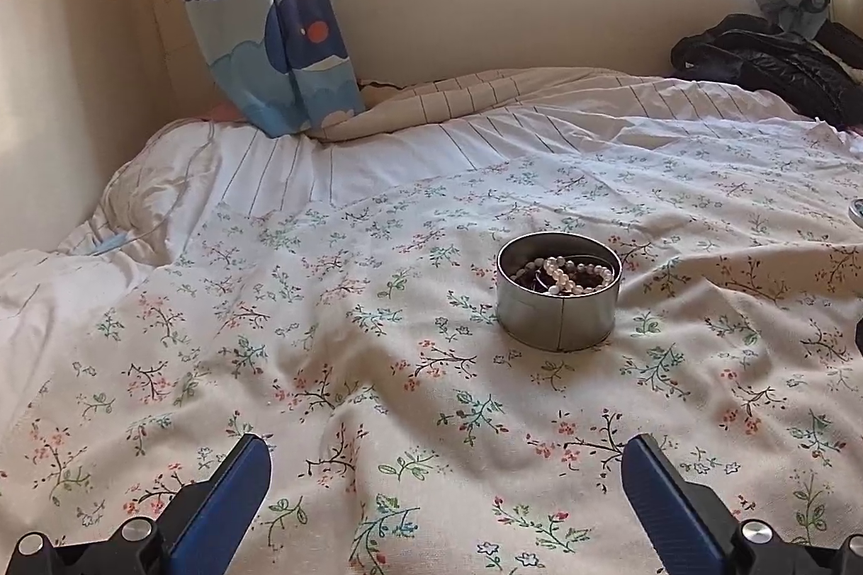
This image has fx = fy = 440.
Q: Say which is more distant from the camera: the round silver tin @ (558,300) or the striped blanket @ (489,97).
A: The striped blanket
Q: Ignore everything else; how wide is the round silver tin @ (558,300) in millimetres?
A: Roughly 91 mm
